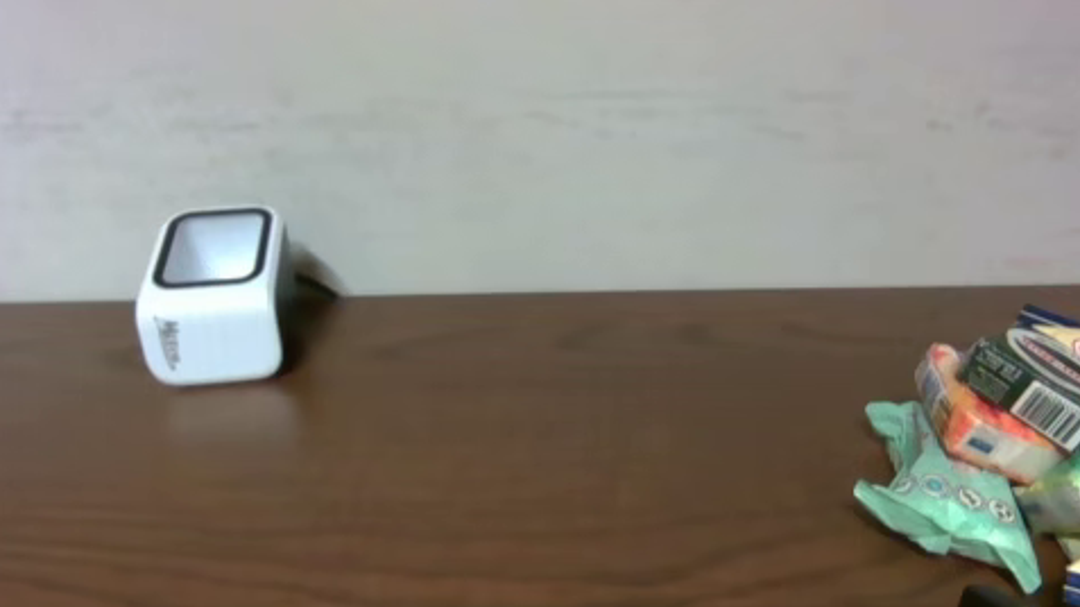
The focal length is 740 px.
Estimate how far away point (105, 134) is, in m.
0.55
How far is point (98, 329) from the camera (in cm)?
57.5
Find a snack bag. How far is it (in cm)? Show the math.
Pixel: (943, 506)
Endpoints: (888, 452), (1038, 583)
Span in pixels = sqrt((1038 - 888)^2 + (583 - 452)^2) = 199 px
Actual span ≈ 9.7 cm
Distance from the camera = focal length * actual span / span in pixels = 740 * 9.7 / 199 = 36.1 cm
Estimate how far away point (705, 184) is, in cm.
57.6
